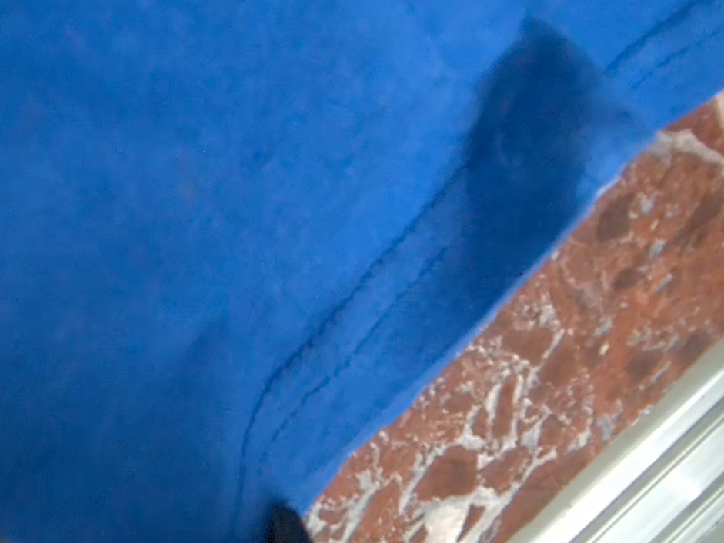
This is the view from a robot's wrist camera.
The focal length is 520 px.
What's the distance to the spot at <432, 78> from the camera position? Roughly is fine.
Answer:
9 centimetres
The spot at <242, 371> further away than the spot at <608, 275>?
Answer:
No
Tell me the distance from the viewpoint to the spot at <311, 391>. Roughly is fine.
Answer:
9 centimetres
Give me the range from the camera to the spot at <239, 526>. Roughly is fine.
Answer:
9 centimetres
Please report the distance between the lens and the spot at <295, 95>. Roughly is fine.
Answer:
8 centimetres
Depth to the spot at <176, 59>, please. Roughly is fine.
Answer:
7 centimetres
